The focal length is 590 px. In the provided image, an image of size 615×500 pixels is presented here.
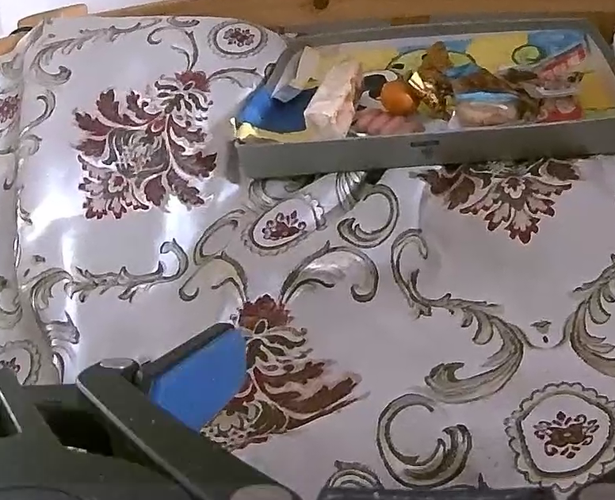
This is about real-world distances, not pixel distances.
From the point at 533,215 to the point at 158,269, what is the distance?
299mm

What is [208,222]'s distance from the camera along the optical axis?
1.752 ft

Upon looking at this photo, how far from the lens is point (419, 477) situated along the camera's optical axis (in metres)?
0.262

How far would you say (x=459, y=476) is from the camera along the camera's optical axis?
0.258m

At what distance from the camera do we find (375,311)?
0.422m

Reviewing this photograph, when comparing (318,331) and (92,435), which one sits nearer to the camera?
(92,435)

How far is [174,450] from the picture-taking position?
0.071 metres

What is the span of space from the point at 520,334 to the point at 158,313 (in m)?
0.261

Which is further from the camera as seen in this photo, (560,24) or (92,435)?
(560,24)

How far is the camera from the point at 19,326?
1.401 feet

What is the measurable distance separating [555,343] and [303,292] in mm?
182

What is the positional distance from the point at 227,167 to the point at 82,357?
0.821 ft

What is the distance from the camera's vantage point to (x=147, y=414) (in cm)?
8.1

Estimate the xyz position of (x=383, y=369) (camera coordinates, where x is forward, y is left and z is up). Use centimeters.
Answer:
(36.7, -4.6, -7.5)

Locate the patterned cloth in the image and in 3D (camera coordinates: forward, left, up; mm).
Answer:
(430, 275), at (432, -90, -19)

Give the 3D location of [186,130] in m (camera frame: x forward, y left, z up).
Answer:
(0.563, 0.120, 0.113)

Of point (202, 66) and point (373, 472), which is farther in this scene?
point (202, 66)

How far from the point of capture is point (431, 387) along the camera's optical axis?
33.5 centimetres
